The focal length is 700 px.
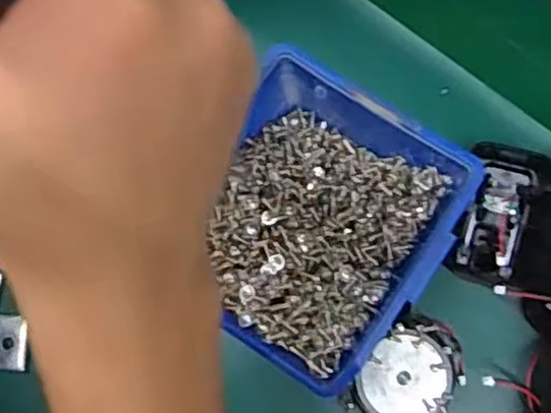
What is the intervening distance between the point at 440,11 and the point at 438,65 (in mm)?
45

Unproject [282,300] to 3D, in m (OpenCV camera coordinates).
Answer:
(0.003, 0.042, 0.315)

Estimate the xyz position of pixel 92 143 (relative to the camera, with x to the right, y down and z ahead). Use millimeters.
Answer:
(-40, -14, 158)

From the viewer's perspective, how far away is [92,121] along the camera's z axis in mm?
155

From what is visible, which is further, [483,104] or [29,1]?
[483,104]

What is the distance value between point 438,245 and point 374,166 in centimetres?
6.1

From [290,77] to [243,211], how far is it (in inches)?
2.60

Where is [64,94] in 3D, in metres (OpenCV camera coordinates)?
(-0.044, -0.024, 0.153)

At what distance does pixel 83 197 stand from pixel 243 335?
16.2 cm

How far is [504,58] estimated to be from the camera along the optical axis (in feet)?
1.253

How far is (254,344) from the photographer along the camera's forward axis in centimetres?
31.2

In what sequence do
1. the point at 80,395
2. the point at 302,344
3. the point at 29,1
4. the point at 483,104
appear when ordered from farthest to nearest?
the point at 483,104 → the point at 302,344 → the point at 80,395 → the point at 29,1

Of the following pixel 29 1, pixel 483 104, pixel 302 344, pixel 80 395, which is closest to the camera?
pixel 29 1

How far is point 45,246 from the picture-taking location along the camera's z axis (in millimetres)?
173

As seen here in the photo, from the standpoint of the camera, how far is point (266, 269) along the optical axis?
0.320 m

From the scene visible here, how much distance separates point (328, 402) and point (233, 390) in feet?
0.156

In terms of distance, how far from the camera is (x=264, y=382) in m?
0.348

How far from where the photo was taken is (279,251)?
0.323 metres

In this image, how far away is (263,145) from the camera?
33.7 cm

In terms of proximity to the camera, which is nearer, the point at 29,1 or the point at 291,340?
the point at 29,1

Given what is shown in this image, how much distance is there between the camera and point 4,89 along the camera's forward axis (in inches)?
6.14
